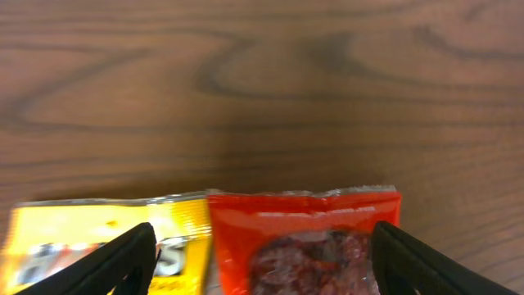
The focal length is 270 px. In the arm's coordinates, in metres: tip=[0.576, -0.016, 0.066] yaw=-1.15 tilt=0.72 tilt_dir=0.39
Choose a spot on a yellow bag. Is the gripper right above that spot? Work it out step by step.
Yellow bag: pixel (59, 229)
Going straight down, the gripper lands at: (256, 237)
Gap right in the image ≈ -0.110 m
Gap up in the image ≈ 0.002 m
Image right, in the arm's axes = (cos(yaw), sin(yaw)) = (cos(-1.15), sin(-1.15)) = (0.408, -0.913)
Image up, in the arm's axes = (-sin(yaw), cos(yaw)) = (0.913, 0.408)
Move = gap right × image right + gap up × image up = -0.110 × (0.408, -0.913) + 0.002 × (0.913, 0.408) = (-0.043, 0.101) m
New position = tip + move = (0.576, -0.016) + (-0.043, 0.101) = (0.533, 0.085) m
Distance to move = √((-0.043)² + 0.101²) = 0.110 m
Lined up (within 0.02 m)? 0.110 ≥ 0.02, so no
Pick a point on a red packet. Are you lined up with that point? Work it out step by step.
Red packet: pixel (291, 234)
Going straight down, the gripper lands at: (256, 237)
Gap right in the image ≈ 0.018 m
Gap up in the image ≈ 0.002 m
Image right, in the arm's axes = (cos(yaw), sin(yaw)) = (cos(-1.15), sin(-1.15)) = (0.408, -0.913)
Image up, in the arm's axes = (-sin(yaw), cos(yaw)) = (0.913, 0.408)
Move = gap right × image right + gap up × image up = 0.018 × (0.408, -0.913) + 0.002 × (0.913, 0.408) = (0.009, -0.016) m
New position = tip + move = (0.576, -0.016) + (0.009, -0.016) = (0.585, -0.032) m
Distance to move = √(0.009² + (-0.016)²) = 0.018 m
Lined up (within 0.02 m)? 0.018 < 0.02, so yes
